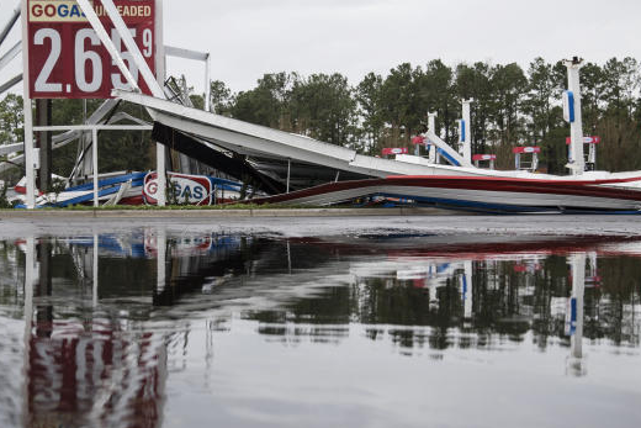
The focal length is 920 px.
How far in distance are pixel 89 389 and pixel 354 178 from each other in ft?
98.5

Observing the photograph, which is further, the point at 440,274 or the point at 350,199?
the point at 350,199

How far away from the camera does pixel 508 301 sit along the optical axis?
6.53m

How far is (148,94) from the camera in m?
29.8

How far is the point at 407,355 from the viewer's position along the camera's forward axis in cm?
449

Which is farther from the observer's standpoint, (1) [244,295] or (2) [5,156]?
(2) [5,156]

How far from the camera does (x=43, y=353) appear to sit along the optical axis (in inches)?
174

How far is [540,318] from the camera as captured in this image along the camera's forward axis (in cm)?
573

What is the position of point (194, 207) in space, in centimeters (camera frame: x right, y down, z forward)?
(-365, -18, 2659)

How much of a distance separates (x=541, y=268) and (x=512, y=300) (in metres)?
2.53

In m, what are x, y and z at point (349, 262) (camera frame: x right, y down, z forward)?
(0.31, 0.52, 10.01)

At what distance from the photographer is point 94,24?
1128 inches

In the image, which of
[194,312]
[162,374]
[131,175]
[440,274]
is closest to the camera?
[162,374]

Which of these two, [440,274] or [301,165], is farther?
[301,165]

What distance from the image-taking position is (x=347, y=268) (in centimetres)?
925

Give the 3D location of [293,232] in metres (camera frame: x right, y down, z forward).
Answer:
(-0.49, 0.34, 17.00)

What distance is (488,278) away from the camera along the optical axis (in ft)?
26.7

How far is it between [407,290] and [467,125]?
43.5 metres

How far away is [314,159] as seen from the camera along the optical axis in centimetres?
3137

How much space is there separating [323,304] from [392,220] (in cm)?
1851

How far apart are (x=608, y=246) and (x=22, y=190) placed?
31.9 metres

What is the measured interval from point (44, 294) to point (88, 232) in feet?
33.7

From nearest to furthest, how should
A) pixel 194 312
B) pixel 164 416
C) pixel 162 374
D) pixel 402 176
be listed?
pixel 164 416 < pixel 162 374 < pixel 194 312 < pixel 402 176
